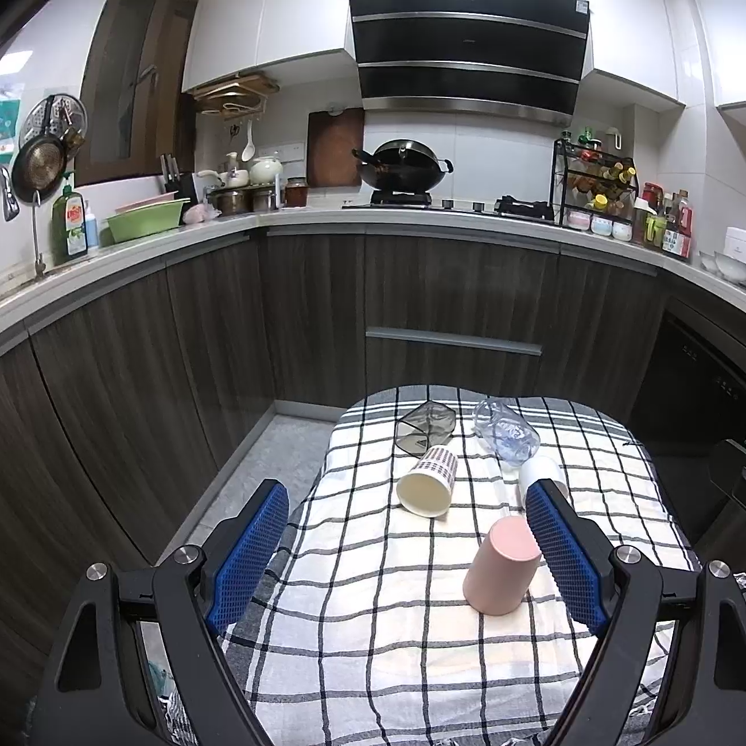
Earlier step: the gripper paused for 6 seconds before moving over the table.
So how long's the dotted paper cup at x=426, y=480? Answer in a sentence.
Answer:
The physical length of the dotted paper cup at x=426, y=480 comes to roughly 10.0 cm.
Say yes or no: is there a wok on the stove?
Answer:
Yes, there is a wok on the stove.
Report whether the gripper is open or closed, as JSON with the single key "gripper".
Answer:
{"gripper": "open"}
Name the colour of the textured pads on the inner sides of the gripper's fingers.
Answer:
Blue
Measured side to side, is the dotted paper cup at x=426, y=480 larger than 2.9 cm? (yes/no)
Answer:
Yes
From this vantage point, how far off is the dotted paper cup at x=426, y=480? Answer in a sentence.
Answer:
The z-distance from the camera to the dotted paper cup at x=426, y=480 is 43.3 cm.
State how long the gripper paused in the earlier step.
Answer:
The gripper paused for 6 seconds.
